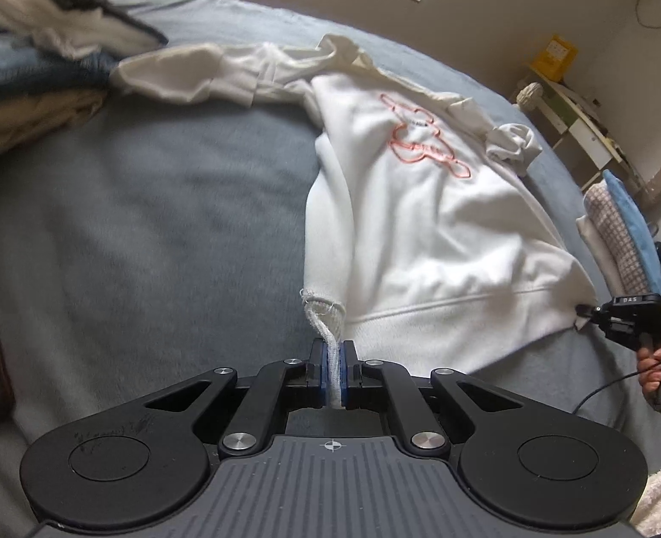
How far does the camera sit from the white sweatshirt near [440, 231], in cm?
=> 29.7 cm
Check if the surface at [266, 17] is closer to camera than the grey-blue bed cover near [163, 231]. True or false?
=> False
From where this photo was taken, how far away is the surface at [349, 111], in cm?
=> 33.6 cm
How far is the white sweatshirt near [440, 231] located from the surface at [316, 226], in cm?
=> 15.6 cm
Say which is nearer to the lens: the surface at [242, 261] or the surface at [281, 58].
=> The surface at [242, 261]
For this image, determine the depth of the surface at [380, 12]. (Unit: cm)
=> 106.8 cm
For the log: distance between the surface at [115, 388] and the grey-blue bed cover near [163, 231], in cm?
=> 11.1 cm
